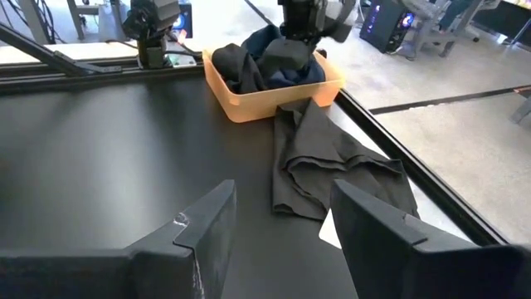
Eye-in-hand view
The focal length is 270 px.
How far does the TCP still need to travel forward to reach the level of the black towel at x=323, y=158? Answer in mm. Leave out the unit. 289
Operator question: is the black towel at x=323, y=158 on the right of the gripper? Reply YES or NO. YES
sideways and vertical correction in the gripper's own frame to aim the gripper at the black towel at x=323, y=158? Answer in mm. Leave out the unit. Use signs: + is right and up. (81, -107)
